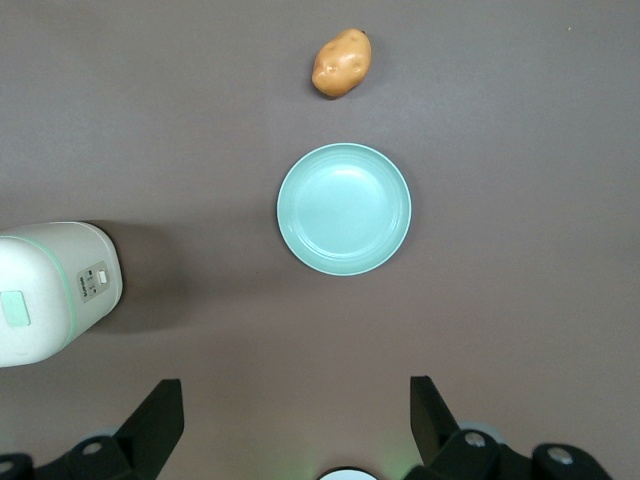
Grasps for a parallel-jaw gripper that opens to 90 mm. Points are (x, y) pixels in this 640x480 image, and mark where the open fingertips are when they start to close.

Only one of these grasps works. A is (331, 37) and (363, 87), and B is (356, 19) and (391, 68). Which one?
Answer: A

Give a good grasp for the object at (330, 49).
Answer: [[324, 38], [358, 93]]

